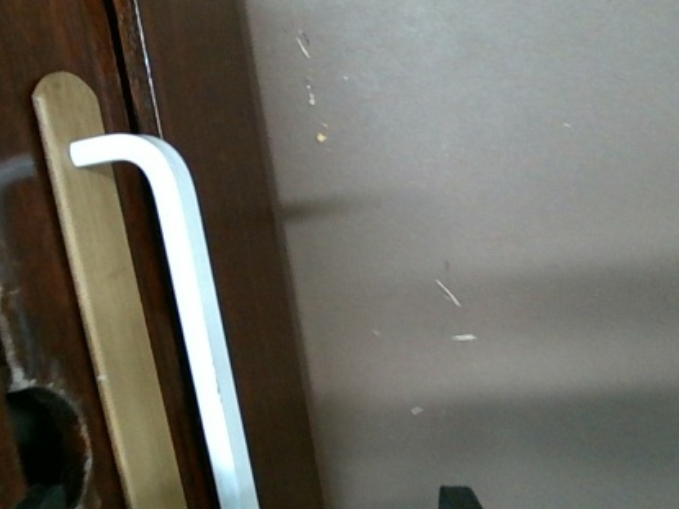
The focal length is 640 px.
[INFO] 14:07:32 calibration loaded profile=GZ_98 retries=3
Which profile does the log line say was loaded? GZ_98
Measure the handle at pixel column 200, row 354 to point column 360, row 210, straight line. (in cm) approximately 16 cm
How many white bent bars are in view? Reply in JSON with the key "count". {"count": 1}
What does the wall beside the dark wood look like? It is a plain grey wall with a few small chips and scuffs.
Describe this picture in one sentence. A white, bent bar handle is mounted on a brass-coloured plate on dark brown wood, next to a marked grey wall.
